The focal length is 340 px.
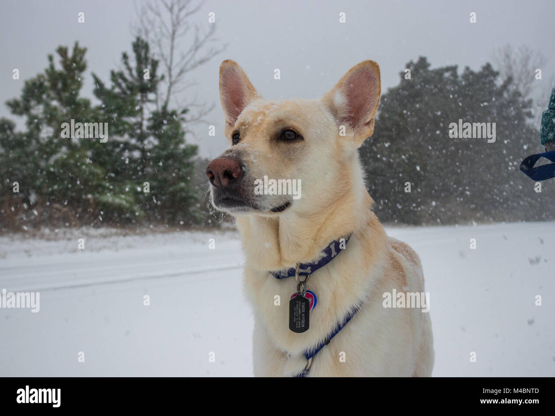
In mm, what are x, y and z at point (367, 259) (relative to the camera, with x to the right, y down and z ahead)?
(492, 281, 1867)

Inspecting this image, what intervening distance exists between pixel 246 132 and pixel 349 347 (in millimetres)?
1336

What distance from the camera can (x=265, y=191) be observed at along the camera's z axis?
5.83 feet

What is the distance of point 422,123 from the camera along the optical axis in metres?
15.8

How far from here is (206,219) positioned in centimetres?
1225

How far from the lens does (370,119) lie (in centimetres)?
208

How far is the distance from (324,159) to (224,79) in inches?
39.0

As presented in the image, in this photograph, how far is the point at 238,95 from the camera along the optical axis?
247cm

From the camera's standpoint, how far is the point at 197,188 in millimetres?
12886

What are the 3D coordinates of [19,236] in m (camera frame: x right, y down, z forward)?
(-7.03, 0.77, 9.28)

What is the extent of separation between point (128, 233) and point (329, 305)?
32.8 feet

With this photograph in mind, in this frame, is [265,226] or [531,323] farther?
[531,323]

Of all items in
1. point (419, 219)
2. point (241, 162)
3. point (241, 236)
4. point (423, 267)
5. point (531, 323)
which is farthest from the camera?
point (419, 219)

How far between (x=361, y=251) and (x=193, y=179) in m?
11.7

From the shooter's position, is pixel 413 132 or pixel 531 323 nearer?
pixel 531 323

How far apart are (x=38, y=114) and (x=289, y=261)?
42.4ft

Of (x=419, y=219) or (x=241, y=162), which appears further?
(x=419, y=219)

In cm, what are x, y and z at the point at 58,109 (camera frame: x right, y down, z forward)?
(-739, -331, 1148)

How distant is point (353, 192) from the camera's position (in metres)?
1.92

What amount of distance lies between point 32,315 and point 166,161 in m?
8.84

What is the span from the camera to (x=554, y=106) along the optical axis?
5.39 ft

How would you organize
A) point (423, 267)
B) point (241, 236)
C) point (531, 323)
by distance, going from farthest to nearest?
point (423, 267)
point (531, 323)
point (241, 236)

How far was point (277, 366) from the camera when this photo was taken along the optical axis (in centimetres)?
181
